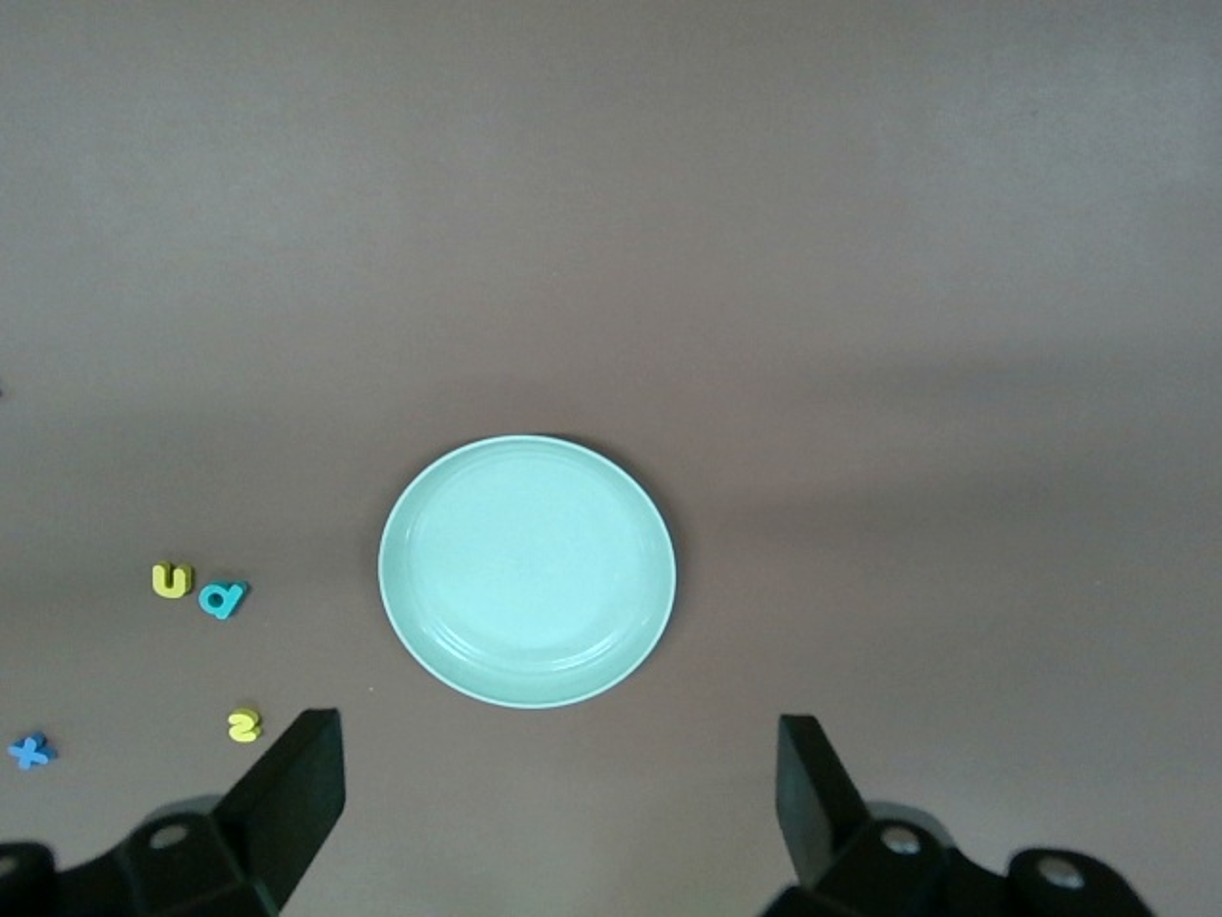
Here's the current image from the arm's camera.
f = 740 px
Q1. How much is the width of the blue plate near (527,554) (centimetres)?
A1. 19.8 cm, roughly.

